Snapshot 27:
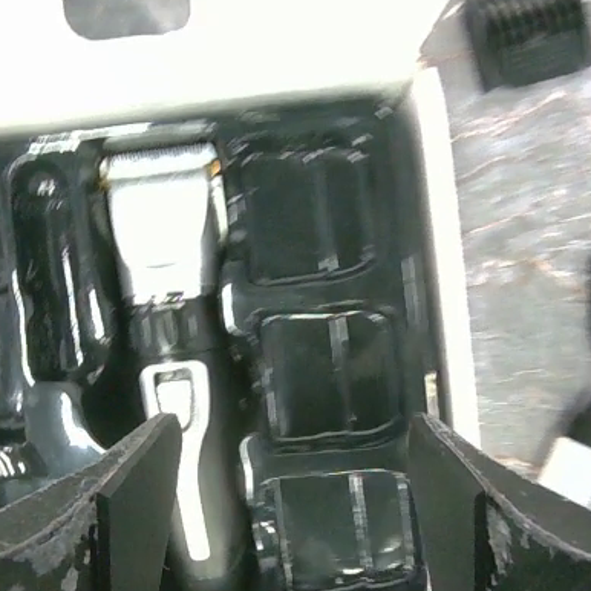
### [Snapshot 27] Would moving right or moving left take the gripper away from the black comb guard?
left

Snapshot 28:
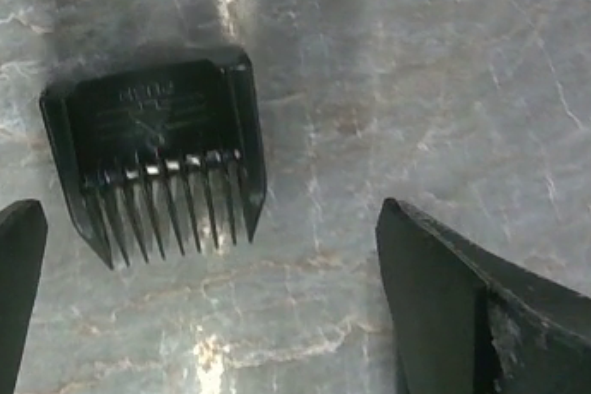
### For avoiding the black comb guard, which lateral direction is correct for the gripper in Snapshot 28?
right

